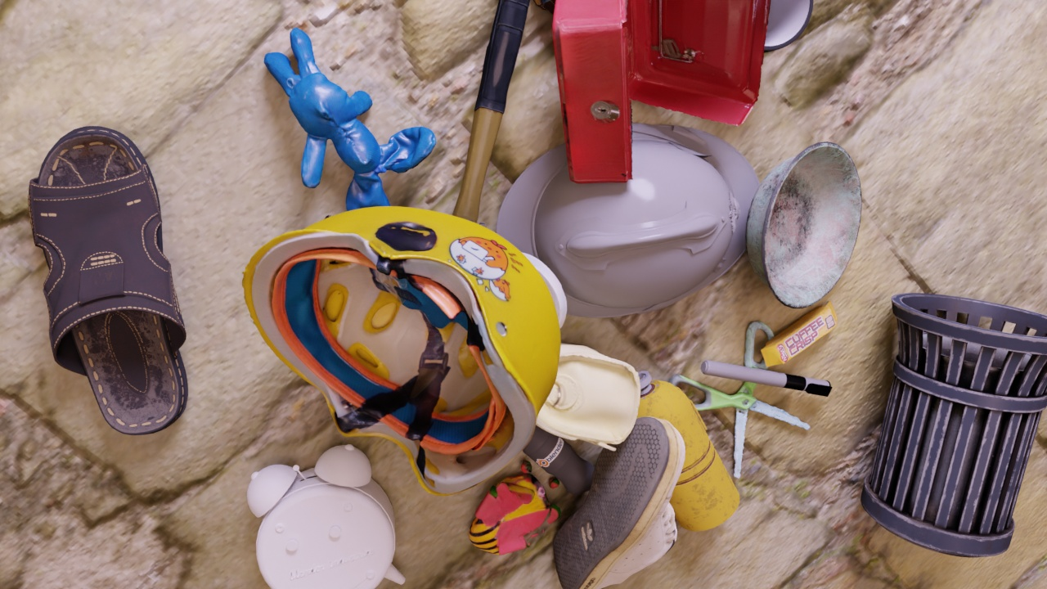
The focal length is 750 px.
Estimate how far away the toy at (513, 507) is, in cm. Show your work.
Endpoints: (473, 544), (544, 487)
True size ≈ 9.1 cm
Size in pixels = √((544 − 473)² + (544 − 487)²) = 91 px
Distance = focal length × true size / size in pixels = 750 × 9.1 / 91 = 75.0 cm
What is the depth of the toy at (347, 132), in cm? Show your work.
Endpoints: (266, 54), (413, 168)
True size ≈ 15.9 cm
Size in pixels = √((413 − 266)² + (168 − 54)²) = 186 px
Distance = focal length × true size / size in pixels = 750 × 15.9 / 186 = 64.1 cm
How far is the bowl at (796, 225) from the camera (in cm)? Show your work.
Endpoints: (831, 142), (783, 305)
True size ≈ 16.3 cm
Size in pixels = √((831 − 783)² + (305 − 142)²) = 170 px
Distance = focal length × true size / size in pixels = 750 × 16.3 / 170 = 71.9 cm
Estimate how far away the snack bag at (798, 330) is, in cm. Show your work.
Endpoints: (763, 361), (834, 311)
True size ≈ 8.9 cm
Size in pixels = √((834 − 763)² + (361 − 311)²) = 87 px
Distance = focal length × true size / size in pixels = 750 × 8.9 / 87 = 76.7 cm
